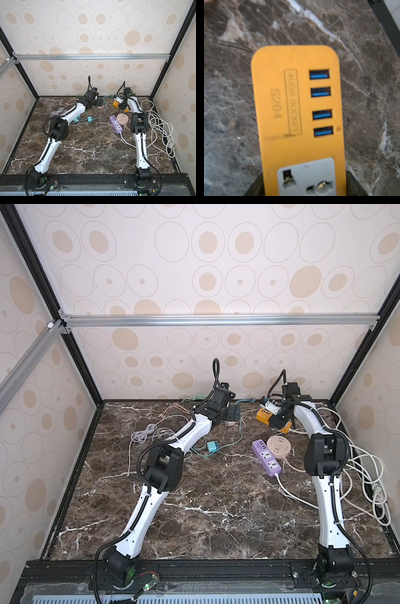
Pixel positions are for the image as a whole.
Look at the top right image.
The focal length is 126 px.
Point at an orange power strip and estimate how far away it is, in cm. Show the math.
Position in the image: (297, 111)
Endpoints: (259, 135), (343, 130)
Size in pixels = sqrt((343 - 259)^2 + (135 - 130)^2) = 84 px
Real size ≈ 4.7 cm
Depth = focal length * real size / size in pixels = 126 * 4.7 / 84 = 7.1 cm
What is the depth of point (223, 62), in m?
0.087
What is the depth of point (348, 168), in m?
0.116
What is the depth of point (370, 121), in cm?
12.0
